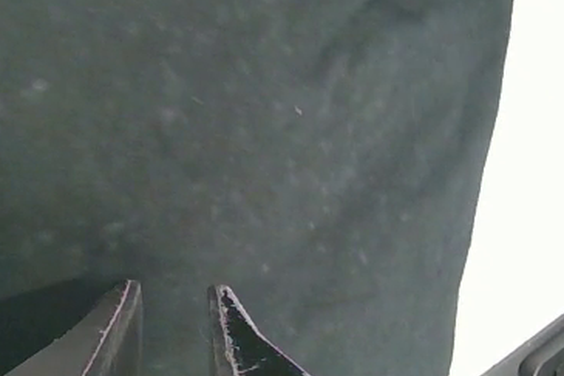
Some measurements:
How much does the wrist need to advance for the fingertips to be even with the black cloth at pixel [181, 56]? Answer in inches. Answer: 2.1 in.
